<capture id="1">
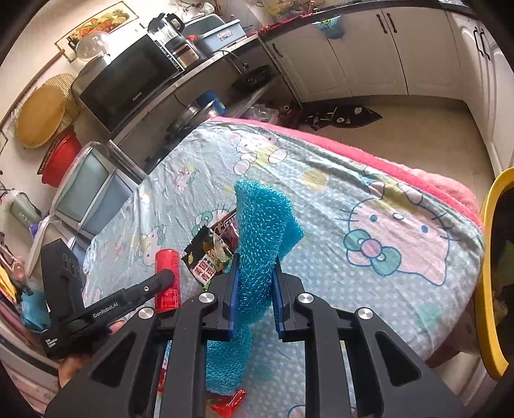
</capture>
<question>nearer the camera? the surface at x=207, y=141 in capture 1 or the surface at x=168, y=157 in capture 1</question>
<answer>surface at x=207, y=141 in capture 1</answer>
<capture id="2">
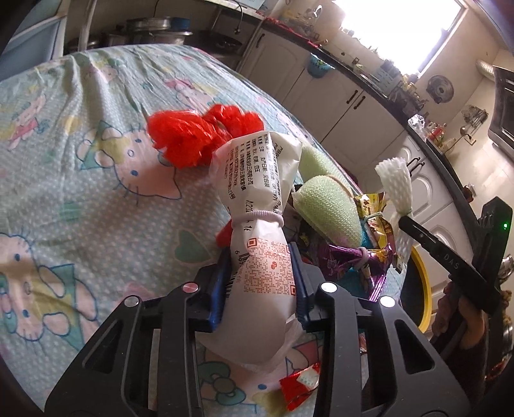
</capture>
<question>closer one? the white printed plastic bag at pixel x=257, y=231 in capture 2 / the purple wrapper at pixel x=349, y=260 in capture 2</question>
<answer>white printed plastic bag</answer>
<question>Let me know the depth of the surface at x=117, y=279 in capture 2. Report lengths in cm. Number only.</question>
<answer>10.4</answer>
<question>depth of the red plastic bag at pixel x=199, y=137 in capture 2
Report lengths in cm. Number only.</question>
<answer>13.6</answer>
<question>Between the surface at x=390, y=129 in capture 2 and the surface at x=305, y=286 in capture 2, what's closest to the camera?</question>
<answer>surface at x=305, y=286 in capture 2</answer>
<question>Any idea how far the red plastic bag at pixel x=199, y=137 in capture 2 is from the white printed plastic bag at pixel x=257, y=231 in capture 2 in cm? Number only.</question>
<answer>8.3</answer>
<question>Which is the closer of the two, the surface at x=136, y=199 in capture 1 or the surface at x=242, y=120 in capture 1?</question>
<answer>surface at x=242, y=120 in capture 1</answer>
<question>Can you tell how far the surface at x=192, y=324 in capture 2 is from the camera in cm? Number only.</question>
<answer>6.5</answer>
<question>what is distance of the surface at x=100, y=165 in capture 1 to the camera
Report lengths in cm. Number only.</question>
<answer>64.8</answer>
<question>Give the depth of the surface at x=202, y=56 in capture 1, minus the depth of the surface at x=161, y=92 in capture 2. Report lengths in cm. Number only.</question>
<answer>54.9</answer>
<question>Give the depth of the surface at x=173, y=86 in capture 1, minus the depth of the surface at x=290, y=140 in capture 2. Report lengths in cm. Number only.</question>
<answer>56.9</answer>
